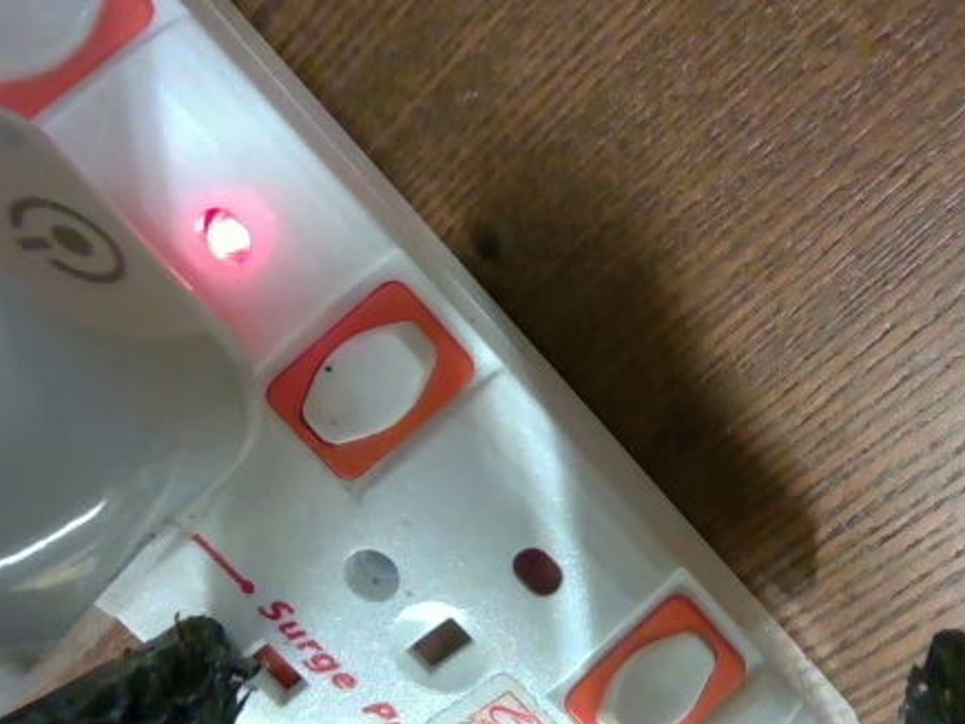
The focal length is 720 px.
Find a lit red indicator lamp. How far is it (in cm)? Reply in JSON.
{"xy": [224, 231], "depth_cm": 8.3}
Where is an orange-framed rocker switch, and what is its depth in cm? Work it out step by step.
Position in the image: (370, 377)
Endpoints: (304, 439), (440, 322)
Size in pixels = sqrt((440 - 304)^2 + (439 - 322)^2) = 179 px
True size ≈ 2.2 cm
Depth = focal length * true size / size in pixels = 720 * 2.2 / 179 = 8.8 cm
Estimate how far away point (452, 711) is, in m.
0.096
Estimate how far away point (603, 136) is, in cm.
9.9
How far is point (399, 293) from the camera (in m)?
0.087
